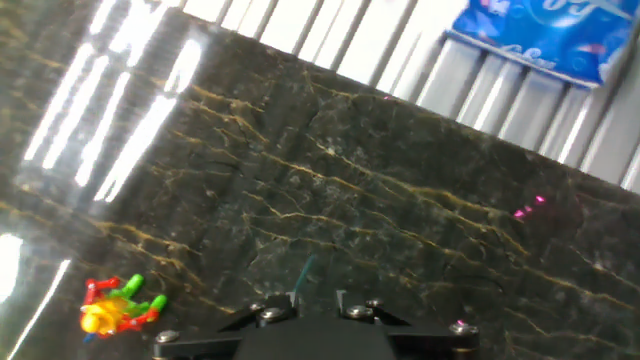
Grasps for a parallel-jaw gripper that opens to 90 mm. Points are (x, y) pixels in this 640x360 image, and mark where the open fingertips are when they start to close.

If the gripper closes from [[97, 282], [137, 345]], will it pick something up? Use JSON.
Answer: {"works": true}

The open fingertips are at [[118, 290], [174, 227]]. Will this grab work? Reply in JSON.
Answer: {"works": false, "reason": "finger_hits_object"}

